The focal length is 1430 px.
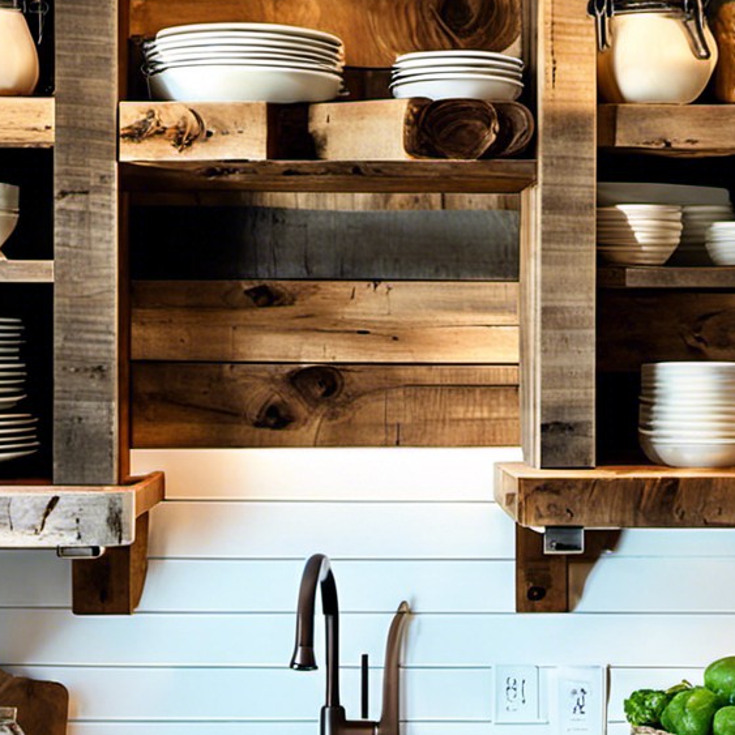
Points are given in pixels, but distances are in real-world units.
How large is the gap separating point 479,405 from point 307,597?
1.67 ft

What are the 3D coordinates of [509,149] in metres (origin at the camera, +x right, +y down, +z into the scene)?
(0.21, -0.33, 2.21)

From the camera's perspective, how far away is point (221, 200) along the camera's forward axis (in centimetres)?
246

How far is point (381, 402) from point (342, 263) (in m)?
0.25

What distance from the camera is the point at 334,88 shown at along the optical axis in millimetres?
2233

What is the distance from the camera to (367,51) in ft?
8.18

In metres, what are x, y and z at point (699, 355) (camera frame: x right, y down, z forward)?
(0.57, -0.02, 2.50)

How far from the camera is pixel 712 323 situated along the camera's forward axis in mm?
2514

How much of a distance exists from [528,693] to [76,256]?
3.55 ft

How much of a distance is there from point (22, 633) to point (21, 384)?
1.54ft

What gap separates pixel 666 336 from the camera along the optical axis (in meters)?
2.51

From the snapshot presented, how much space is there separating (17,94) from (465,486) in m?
0.99

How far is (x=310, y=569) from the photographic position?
2.24 meters

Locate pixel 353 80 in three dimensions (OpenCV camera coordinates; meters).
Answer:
(-0.03, -0.49, 2.49)

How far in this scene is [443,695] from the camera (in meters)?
2.49

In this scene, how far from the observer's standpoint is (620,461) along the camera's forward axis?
239cm

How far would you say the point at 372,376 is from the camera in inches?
98.1

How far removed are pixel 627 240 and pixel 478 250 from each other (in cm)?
31
